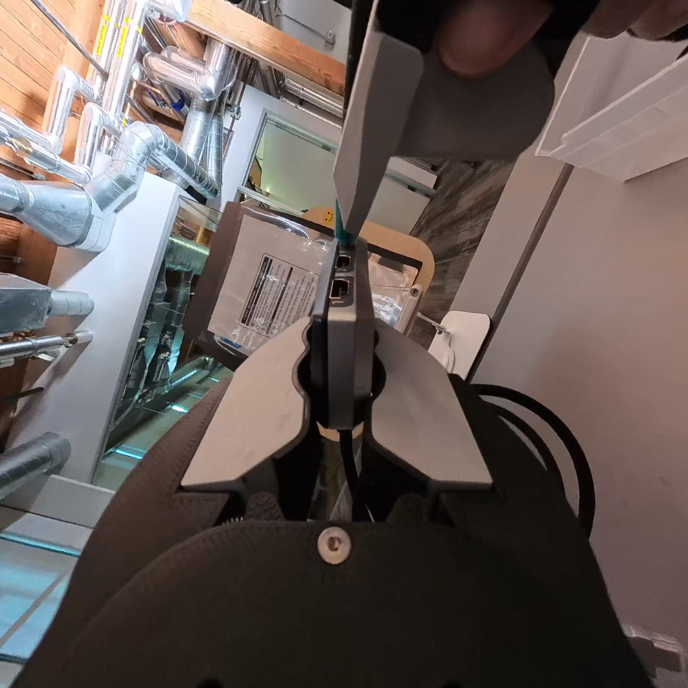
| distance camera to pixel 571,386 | 29 cm |
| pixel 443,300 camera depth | 242 cm |
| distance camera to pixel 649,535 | 20 cm |
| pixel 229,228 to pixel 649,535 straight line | 68 cm |
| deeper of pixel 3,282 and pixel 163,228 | Pixel 163,228 |
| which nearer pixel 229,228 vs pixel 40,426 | Pixel 229,228 |
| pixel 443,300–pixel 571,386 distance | 225 cm |
